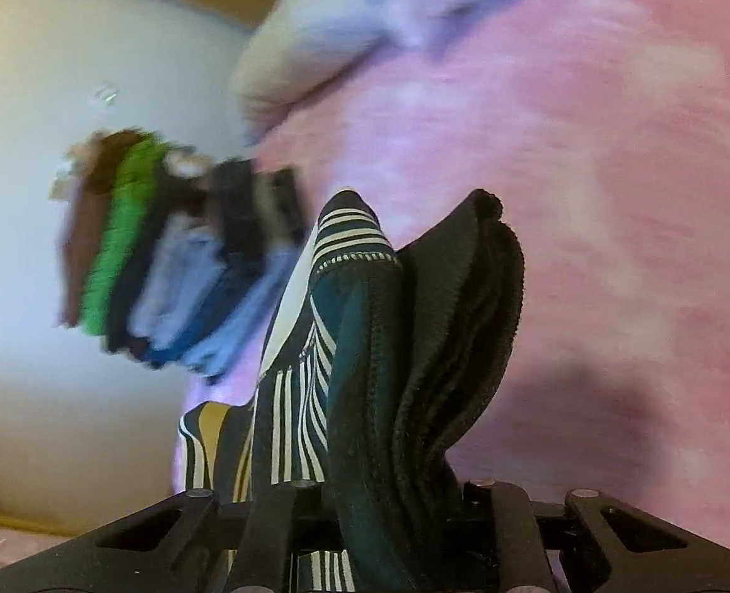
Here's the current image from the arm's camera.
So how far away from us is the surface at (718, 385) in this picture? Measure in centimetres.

18.7 centimetres

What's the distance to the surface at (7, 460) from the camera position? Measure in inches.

50.4 inches

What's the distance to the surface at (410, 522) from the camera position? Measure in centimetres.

8.2 centimetres

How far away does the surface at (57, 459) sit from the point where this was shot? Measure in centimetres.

139.3 centimetres

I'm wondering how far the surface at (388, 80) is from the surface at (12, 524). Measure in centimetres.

172.2 centimetres

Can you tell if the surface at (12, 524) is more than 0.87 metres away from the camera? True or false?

True

